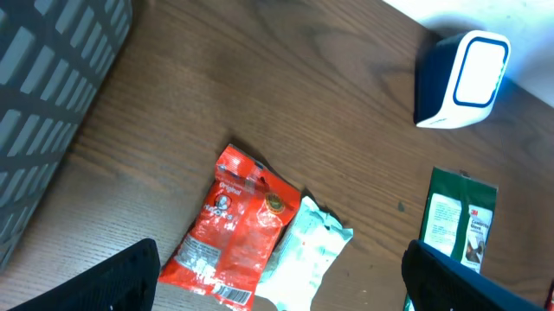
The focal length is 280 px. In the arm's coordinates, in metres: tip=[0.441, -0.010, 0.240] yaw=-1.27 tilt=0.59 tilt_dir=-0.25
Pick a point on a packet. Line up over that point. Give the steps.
Packet: pixel (216, 266)
Spot straight below the gripper: (209, 194)
Error right in the image ≈ 0.007 m
Error up in the image ≈ -0.075 m
Image right, in the arm's axes = (cos(yaw), sin(yaw)) = (cos(-1.27), sin(-1.27)) = (0.296, -0.955)
Image up, in the arm's axes = (-sin(yaw), cos(yaw)) = (0.955, 0.296)
Move = error right * image right + error up * image up = 0.007 * (0.296, -0.955) + (-0.075) * (0.955, 0.296) = (-0.070, -0.029) m
New position = tip + move = (0.441, -0.010) + (-0.070, -0.029) = (0.371, -0.039) m
Distance to move = sqrt((-0.070)^2 + (-0.029)^2) = 0.076 m
Lined up before moving (within 0.02 m)? 0.076 >= 0.02, so no
